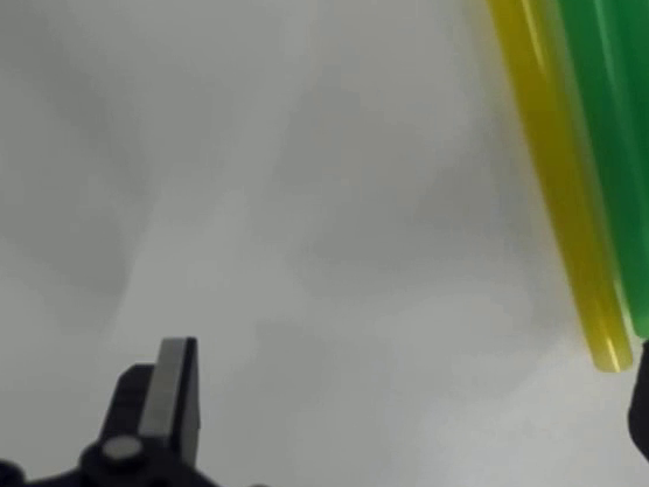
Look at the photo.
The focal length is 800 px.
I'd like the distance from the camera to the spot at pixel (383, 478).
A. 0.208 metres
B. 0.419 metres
A. 0.208 metres

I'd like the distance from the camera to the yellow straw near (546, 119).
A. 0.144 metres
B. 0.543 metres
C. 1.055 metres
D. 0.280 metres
A. 0.144 metres

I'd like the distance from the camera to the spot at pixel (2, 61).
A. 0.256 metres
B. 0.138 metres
B. 0.138 metres

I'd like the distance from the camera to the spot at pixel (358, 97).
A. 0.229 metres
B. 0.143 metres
B. 0.143 metres

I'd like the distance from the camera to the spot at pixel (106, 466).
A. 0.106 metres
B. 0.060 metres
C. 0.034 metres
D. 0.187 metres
A. 0.106 metres

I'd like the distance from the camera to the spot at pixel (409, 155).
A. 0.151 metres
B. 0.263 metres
A. 0.151 metres

